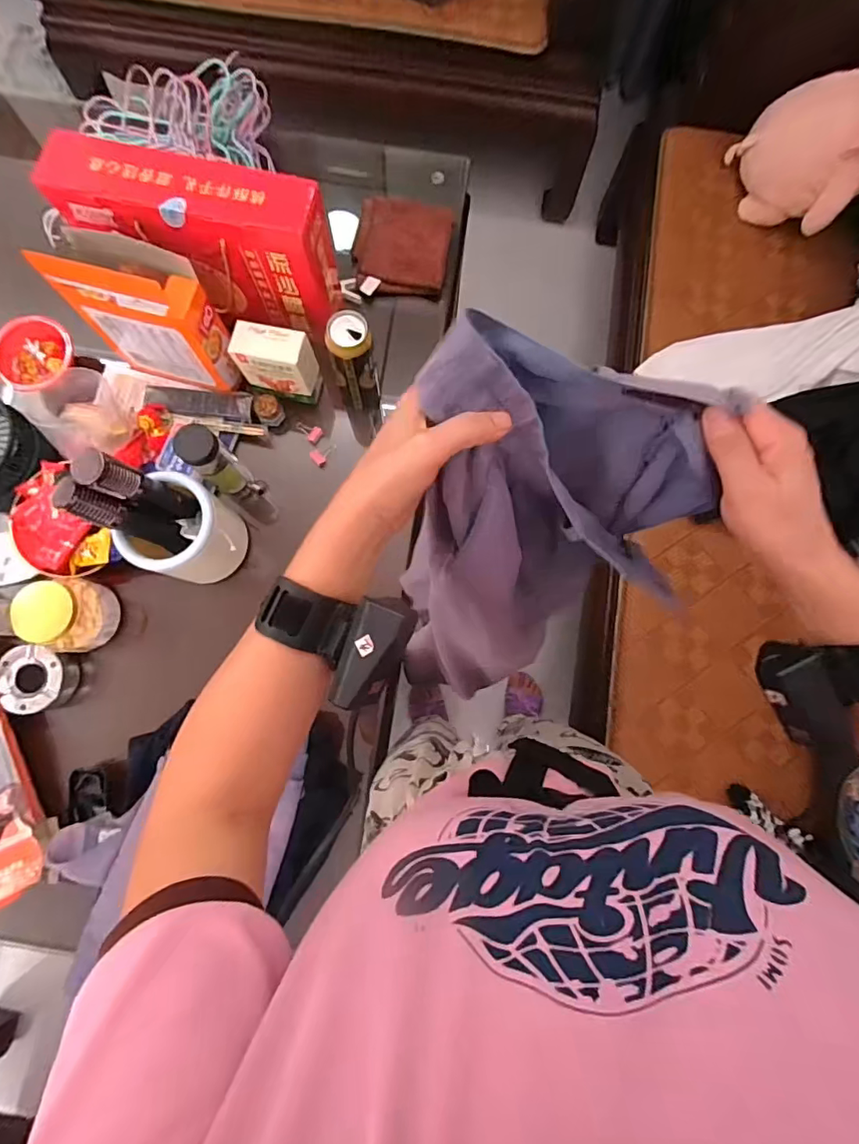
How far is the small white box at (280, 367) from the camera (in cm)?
75.3
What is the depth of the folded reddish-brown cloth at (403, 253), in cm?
85.0
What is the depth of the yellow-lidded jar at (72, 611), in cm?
70.7
